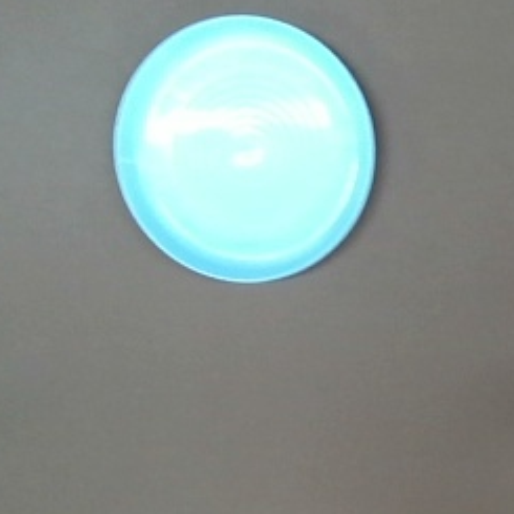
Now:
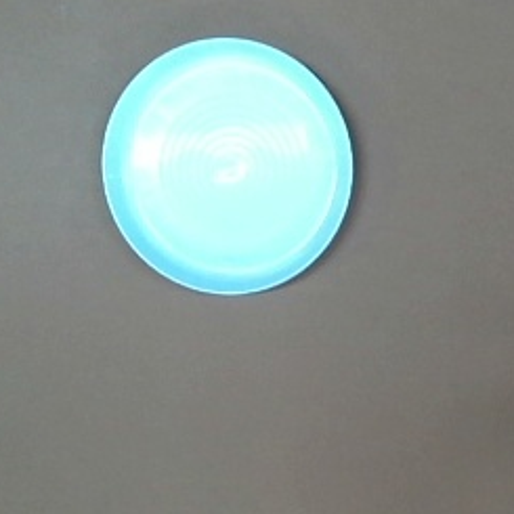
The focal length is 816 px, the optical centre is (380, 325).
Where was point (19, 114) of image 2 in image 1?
[31, 94]
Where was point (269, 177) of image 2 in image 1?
[287, 160]
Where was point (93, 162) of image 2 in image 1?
[106, 144]
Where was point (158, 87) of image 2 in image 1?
[173, 66]
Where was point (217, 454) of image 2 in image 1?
[233, 443]
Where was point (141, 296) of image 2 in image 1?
[156, 282]
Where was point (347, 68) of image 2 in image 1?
[368, 46]
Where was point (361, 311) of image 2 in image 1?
[382, 299]
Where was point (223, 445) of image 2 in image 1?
[239, 434]
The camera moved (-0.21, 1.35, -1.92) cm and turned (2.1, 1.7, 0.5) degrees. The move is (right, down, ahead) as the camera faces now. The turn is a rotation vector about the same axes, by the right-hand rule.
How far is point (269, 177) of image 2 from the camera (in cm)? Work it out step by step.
Match in image 1: (287, 160)
Lens distortion: small
With the camera's turn undone = (287, 160) rotated by (-2.1, -1.7, -0.5) degrees = (262, 191)
Shift in y = 191 - 177 = 14 px
Pixels from centre = 191 - 325 = -134 px
Depth = (focal length * move down - pixels from centre * move ahead) / shift = (816 * 1.35 - (-134) * (-1.92)) / 14 = (1101.6 - 257.28) / 14 = 844.32 / 14 = 60.3 cm
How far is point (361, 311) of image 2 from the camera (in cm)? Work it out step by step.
Match in image 1: (382, 299)
Lens distortion: small
With the camera's turn undone = (382, 299) rotated by (-2.1, -1.7, -0.5) degrees = (358, 329)
Shift in y = 329 - 311 = 18 px
Pixels from centre = 329 - 325 = 4 px
Depth = (focal length * move down - pixels from centre * move ahead) / shift = (816 * 1.35 - 4 * (-1.92)) / 18 = (1101.6 - (-7.68)) / 18 = 1109.28 / 18 = 61.6 cm
